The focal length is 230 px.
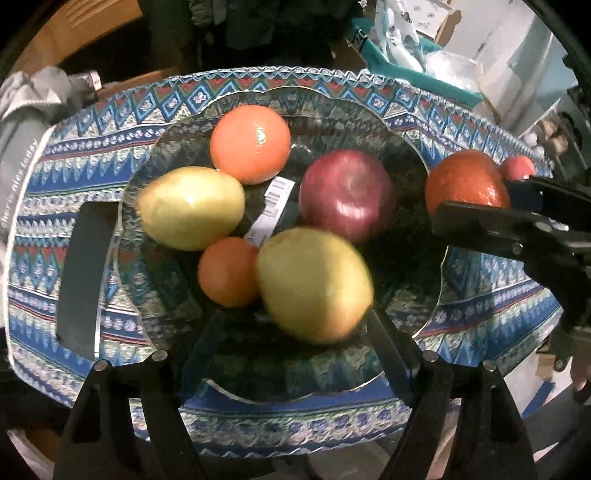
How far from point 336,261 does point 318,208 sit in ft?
0.144

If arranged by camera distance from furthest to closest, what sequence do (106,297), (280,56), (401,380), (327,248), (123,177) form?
(280,56) > (123,177) > (106,297) > (327,248) > (401,380)

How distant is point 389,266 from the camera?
18.0cm

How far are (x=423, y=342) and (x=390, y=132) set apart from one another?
182 millimetres

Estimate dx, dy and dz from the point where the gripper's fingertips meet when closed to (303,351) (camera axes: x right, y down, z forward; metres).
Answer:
(0.007, 0.043, 0.028)

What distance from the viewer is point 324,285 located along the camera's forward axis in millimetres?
101

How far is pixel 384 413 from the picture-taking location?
0.439 ft

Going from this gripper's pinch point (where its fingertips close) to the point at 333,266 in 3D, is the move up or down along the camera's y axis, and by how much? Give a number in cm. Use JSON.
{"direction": "up", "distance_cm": 2.7}

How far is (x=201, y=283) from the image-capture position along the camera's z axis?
0.138 metres

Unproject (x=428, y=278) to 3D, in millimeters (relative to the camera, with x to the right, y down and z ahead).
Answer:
(94, 21, 137)

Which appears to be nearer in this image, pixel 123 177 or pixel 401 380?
pixel 401 380

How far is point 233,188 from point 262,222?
0.044 metres

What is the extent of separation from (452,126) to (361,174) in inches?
10.04

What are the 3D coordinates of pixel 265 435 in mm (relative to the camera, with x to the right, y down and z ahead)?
(-21, 136, 123)

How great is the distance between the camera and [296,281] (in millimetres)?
107

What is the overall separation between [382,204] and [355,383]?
0.359 ft

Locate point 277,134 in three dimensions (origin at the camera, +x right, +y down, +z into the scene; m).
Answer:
(-0.012, -0.087, 0.157)

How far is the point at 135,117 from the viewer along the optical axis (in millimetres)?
189

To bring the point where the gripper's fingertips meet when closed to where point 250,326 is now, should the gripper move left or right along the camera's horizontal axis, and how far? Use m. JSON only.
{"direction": "left", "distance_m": 0.033}

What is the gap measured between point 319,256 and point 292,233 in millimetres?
22

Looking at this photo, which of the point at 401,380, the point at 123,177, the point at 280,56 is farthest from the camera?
the point at 280,56

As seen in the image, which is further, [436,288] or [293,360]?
[293,360]

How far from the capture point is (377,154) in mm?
177

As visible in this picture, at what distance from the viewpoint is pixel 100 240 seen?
16.1cm

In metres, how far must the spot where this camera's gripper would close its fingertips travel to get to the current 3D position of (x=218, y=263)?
0.054

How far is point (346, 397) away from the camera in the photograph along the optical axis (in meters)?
0.142

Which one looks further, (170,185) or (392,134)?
(392,134)
